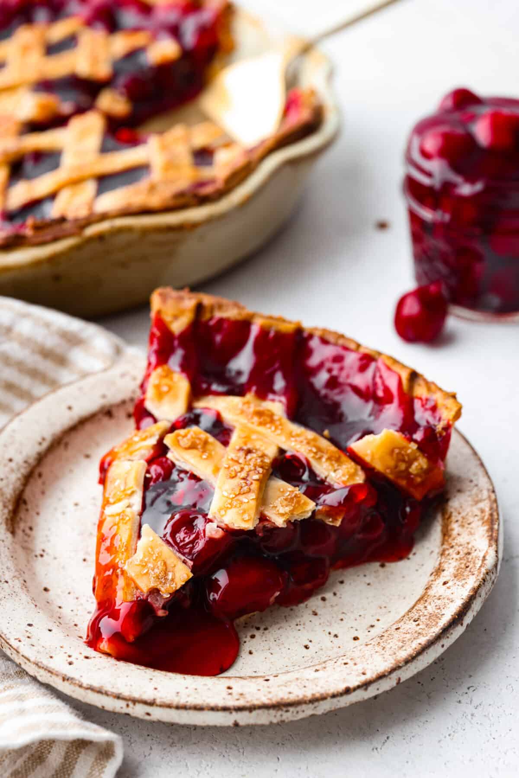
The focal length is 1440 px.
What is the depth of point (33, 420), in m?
0.530
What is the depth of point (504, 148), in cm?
55.9
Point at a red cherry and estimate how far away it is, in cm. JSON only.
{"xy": [244, 587], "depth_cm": 45.8}
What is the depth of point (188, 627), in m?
0.456
